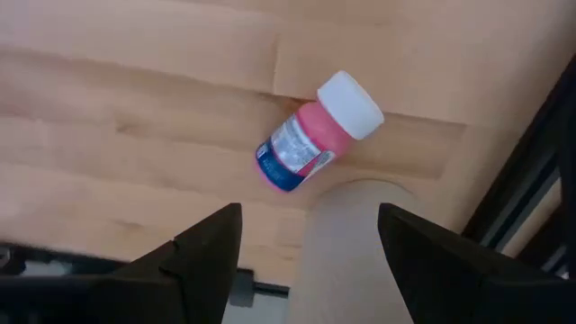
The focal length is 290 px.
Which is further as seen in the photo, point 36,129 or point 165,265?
point 36,129

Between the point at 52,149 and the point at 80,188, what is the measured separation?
0.125 feet

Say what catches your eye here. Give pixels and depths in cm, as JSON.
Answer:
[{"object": "pink bottle", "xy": [315, 135], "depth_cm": 16.1}, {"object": "pale pot", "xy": [351, 243], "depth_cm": 16.5}]

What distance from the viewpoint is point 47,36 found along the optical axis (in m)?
0.181

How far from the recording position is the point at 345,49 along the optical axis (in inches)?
6.77

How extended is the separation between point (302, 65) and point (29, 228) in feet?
0.998

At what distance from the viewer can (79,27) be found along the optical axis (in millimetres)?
177

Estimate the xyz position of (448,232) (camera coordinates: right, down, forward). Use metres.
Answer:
(0.045, 0.019, 0.080)

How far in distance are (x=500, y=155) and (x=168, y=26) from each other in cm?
23.2

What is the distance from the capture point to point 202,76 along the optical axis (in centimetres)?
18.7

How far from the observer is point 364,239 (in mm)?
164

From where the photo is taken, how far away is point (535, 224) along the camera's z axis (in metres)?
0.204

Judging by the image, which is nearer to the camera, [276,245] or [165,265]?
[165,265]

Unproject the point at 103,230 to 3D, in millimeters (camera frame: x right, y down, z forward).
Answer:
(-171, 63, 272)

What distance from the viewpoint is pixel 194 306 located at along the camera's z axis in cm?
6.5

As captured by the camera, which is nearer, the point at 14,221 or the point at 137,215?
the point at 137,215

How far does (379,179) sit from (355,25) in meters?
0.109

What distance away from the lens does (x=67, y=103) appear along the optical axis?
0.205 m
